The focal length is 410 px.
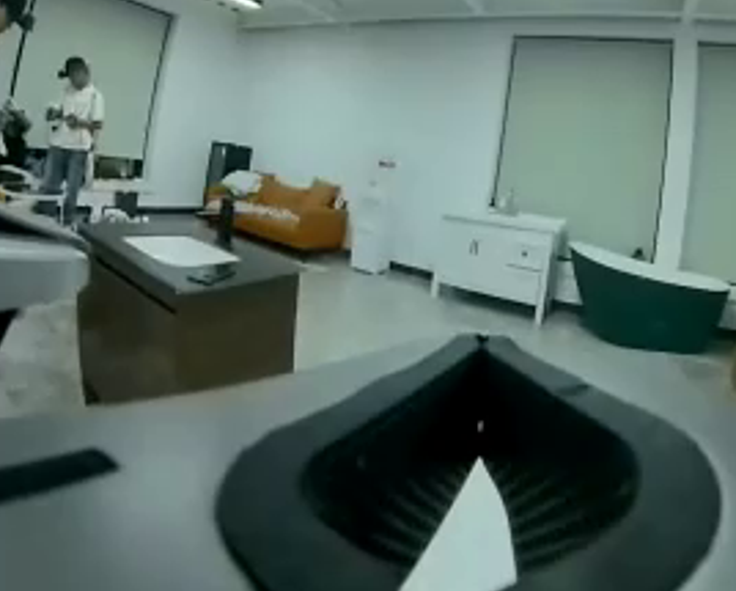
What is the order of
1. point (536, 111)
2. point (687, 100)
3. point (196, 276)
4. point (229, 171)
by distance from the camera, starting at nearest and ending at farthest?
point (196, 276), point (687, 100), point (536, 111), point (229, 171)

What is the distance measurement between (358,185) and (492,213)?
166.9cm

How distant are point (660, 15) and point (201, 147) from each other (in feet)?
19.171

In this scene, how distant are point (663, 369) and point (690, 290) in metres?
0.592

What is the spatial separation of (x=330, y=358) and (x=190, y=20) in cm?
490.6

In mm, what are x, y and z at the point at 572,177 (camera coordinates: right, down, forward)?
(1802, -978, 3276)

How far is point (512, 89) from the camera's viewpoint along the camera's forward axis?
11.169ft

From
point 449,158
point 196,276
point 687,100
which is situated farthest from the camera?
point 449,158

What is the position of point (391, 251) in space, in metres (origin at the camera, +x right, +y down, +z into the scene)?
(0.237, -0.454, 4.483)

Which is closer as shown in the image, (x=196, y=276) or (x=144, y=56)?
(x=196, y=276)

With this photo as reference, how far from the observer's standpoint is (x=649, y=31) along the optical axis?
8.081ft

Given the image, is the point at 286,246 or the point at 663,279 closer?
the point at 663,279

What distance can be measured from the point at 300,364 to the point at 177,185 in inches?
169.59

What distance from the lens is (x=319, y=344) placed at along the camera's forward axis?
2.735 meters

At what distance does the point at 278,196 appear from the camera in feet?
16.261

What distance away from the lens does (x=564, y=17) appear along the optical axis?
2.873 metres

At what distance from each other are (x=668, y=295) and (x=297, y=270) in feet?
7.999

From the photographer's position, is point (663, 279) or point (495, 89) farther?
point (495, 89)

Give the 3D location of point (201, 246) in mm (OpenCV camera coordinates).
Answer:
(-644, -163, 1649)

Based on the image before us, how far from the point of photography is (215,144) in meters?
5.419

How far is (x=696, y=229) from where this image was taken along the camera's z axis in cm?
276.2

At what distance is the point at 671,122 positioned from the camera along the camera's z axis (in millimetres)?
2586

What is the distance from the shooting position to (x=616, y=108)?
9.466ft
